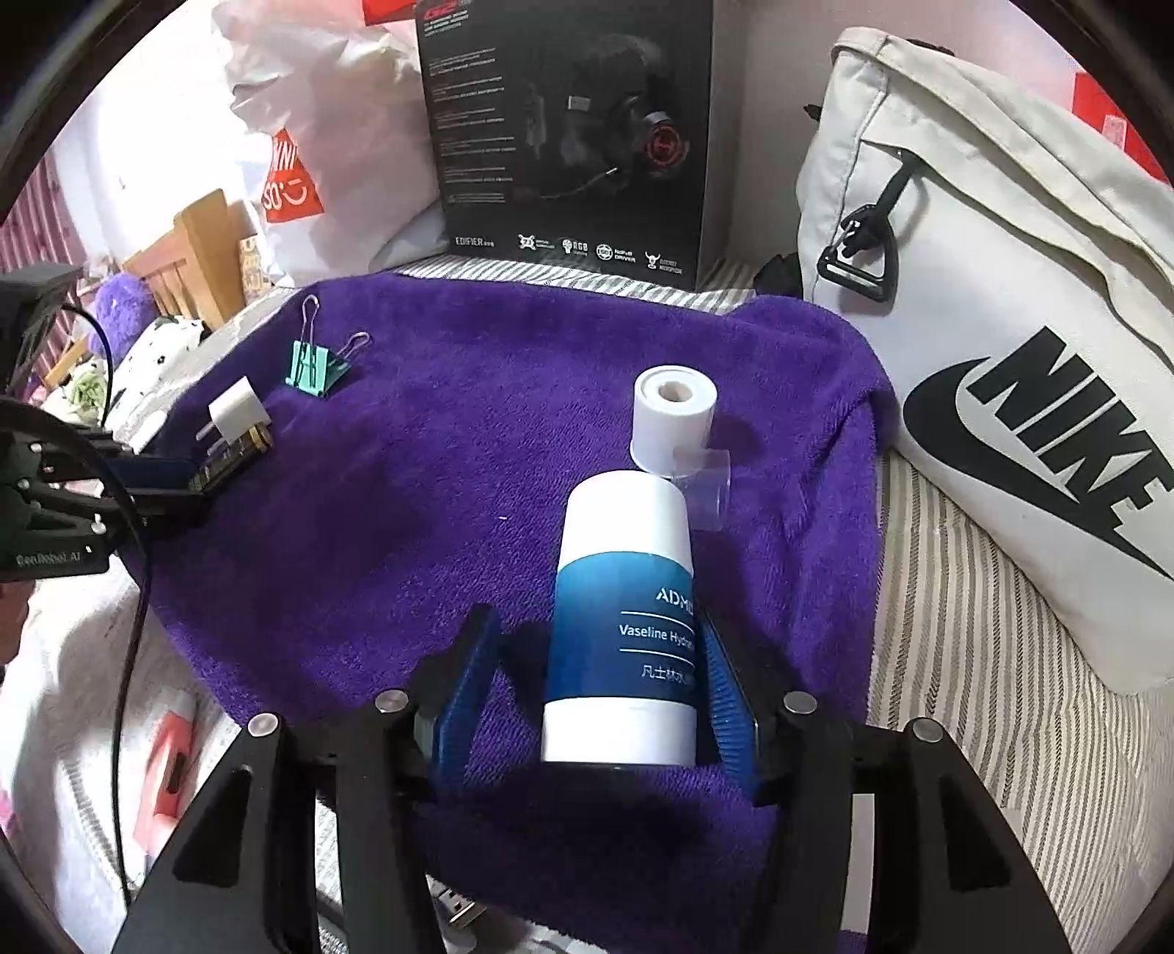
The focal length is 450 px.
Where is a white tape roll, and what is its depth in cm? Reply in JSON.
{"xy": [674, 405], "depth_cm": 14.7}
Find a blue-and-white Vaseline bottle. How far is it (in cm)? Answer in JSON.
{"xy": [621, 677], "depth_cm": 8.8}
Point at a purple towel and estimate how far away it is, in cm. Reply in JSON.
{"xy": [405, 498], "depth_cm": 16.3}
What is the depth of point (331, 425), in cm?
19.4
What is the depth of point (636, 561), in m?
0.104
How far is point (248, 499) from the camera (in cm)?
16.7
